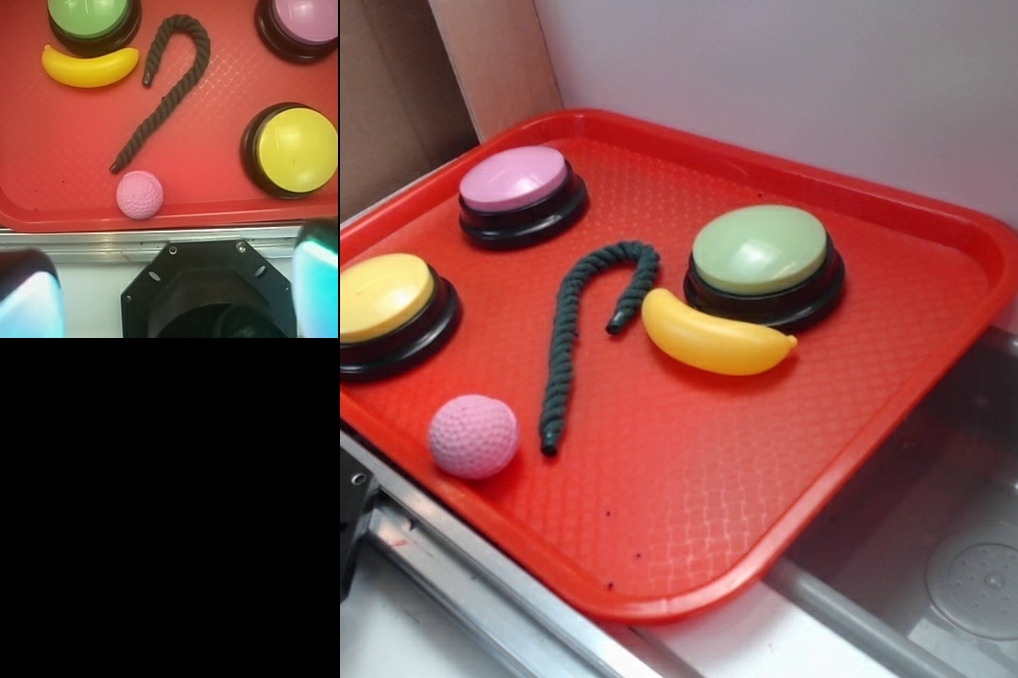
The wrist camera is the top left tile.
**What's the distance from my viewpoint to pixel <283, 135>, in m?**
0.256 metres from the camera.

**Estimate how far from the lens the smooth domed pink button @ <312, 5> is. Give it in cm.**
The smooth domed pink button @ <312, 5> sits about 25.8 centimetres away.

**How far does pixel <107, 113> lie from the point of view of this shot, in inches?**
Around 11.4 inches.

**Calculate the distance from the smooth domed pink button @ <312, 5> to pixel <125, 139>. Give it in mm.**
Roughly 208 millimetres.

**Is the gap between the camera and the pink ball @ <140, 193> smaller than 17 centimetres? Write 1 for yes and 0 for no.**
0

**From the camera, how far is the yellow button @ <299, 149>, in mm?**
The yellow button @ <299, 149> sits about 255 millimetres away.

